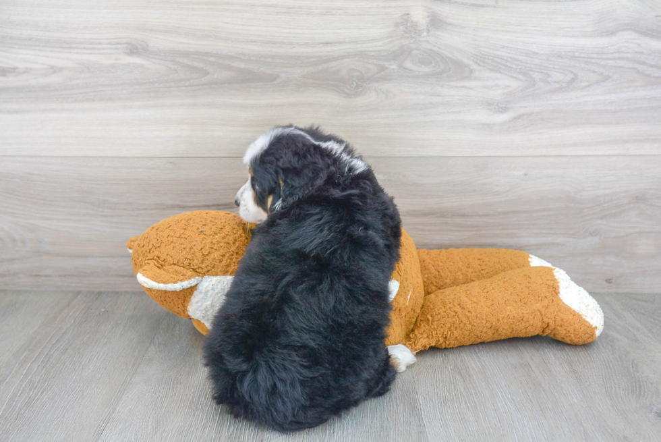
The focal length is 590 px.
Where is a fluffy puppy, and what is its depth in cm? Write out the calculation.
Pixel: (307, 285)
Edges: (288, 428), (326, 134)
Size in pixels = sqrt((326 - 288)**2 + (428 - 134)**2) = 296 px
Real size ~ 29.4 cm
Distance from the camera = focal length * real size / size in pixels = 590 * 29.4 / 296 = 58.6 cm
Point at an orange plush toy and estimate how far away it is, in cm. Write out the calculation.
Pixel: (417, 288)
Edges: (130, 251), (602, 315)
Size in pixels = sqrt((602 - 130)**2 + (315 - 251)**2) = 476 px
Real size ~ 57.6 cm
Distance from the camera = focal length * real size / size in pixels = 590 * 57.6 / 476 = 71.4 cm
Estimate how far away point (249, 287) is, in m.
0.582
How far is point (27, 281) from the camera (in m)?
0.892
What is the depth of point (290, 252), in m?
0.584
